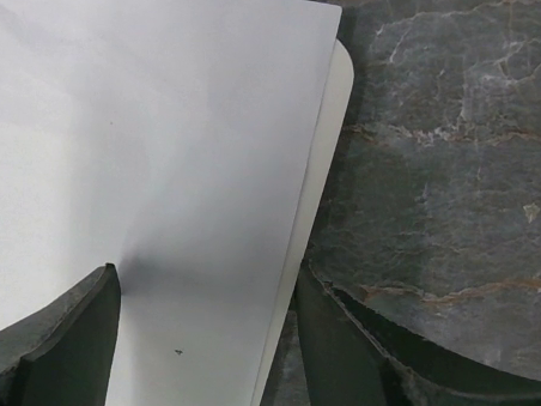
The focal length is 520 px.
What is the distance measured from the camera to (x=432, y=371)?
7.7 centimetres

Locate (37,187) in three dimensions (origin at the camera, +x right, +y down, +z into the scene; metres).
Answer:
(-0.073, -0.005, 0.155)

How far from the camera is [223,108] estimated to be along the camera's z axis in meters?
0.15

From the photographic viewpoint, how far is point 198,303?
15.6 cm

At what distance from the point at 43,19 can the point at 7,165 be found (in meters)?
0.05

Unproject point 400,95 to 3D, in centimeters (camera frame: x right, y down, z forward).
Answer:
(3.6, -3.0, 15.3)

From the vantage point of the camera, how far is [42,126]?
0.15 metres

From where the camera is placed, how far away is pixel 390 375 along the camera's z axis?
0.247 ft

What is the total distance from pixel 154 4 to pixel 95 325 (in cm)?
9.6

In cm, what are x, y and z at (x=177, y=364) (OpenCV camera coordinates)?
(-2.9, 5.0, 15.7)

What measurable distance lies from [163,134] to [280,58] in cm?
4.1

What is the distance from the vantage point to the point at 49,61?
0.15 metres

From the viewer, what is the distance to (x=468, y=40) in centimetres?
15.1

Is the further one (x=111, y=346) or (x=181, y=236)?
(x=181, y=236)

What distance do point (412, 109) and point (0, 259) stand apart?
0.438 feet

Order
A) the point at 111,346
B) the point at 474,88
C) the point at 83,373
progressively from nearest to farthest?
1. the point at 83,373
2. the point at 111,346
3. the point at 474,88

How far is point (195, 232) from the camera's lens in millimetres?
155

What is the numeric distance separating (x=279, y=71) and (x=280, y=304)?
0.07 meters

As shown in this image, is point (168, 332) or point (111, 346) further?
point (168, 332)

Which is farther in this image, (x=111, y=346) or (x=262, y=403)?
(x=262, y=403)

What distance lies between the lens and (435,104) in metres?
0.15

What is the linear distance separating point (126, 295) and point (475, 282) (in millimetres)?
103

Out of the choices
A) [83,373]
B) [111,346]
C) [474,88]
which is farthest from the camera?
[474,88]
